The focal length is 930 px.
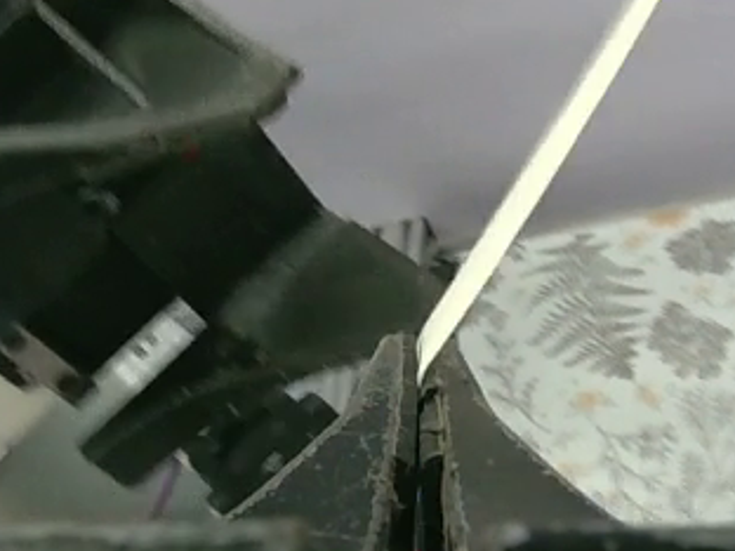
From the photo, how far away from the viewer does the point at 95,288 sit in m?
0.262

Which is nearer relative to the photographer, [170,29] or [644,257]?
[170,29]

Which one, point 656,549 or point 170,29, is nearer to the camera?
point 656,549

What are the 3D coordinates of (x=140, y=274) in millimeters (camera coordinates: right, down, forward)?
(-64, -1, 267)

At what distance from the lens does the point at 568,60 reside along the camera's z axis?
0.714 meters

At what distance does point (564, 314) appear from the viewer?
0.701 m

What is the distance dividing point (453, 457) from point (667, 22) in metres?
0.653

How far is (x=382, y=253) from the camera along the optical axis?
0.259 meters

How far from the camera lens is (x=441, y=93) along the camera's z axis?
2.447ft

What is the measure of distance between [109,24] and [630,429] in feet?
1.587

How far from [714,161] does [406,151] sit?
0.263 metres

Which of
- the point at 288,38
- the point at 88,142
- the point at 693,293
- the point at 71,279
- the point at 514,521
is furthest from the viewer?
the point at 288,38

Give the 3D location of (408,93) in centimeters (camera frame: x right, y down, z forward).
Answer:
(3.5, -14.9, 75.0)

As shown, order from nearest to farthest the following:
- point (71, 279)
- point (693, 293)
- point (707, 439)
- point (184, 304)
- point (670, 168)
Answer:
point (71, 279), point (184, 304), point (707, 439), point (693, 293), point (670, 168)

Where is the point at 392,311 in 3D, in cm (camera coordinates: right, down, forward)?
(0.7, 0.9, 24.1)

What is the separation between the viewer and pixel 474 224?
83.7 centimetres

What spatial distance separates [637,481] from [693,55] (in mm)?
330

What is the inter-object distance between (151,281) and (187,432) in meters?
0.044

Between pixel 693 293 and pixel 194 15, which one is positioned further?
pixel 693 293

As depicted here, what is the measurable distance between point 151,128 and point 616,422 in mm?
495

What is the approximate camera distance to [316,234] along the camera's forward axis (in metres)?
0.278

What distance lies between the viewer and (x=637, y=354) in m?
0.648

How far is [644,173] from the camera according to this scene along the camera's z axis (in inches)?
30.70
